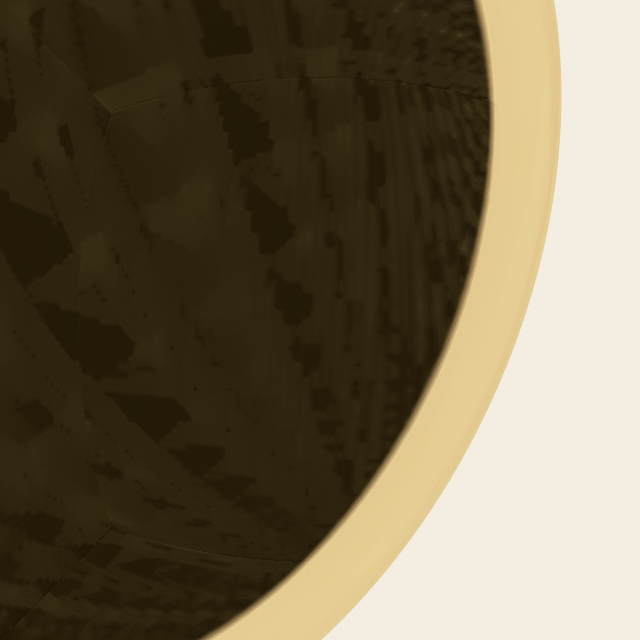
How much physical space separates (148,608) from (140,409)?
0.535ft

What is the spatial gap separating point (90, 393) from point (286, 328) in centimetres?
8.1

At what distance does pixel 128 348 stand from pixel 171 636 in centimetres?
27.6

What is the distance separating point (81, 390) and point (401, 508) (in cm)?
8.7

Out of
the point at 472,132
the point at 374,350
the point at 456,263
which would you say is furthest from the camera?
the point at 456,263

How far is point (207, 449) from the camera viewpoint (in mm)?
116

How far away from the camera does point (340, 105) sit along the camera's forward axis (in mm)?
105

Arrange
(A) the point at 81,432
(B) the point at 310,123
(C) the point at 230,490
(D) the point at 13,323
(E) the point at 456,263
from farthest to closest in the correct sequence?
(E) the point at 456,263 → (C) the point at 230,490 → (B) the point at 310,123 → (A) the point at 81,432 → (D) the point at 13,323

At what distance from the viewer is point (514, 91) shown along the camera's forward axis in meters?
0.016

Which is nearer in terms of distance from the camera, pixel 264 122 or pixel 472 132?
pixel 264 122

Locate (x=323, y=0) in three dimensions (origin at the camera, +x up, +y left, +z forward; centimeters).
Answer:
(12.6, -0.1, 7.4)

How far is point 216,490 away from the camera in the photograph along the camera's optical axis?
12.8cm

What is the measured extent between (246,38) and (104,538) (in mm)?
191

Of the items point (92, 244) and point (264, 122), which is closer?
point (92, 244)

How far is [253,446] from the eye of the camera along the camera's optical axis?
0.139m

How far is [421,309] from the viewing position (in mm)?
249

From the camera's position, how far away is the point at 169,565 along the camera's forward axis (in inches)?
4.60

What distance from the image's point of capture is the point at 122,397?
0.080 meters

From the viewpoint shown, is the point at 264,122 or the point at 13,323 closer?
the point at 13,323

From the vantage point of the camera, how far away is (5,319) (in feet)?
0.154

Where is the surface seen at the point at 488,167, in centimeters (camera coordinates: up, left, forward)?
(18.0, -19.9, 29.6)

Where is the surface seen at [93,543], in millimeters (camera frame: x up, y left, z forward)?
(-92, 93, 78)

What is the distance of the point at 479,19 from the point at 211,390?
1.310 ft
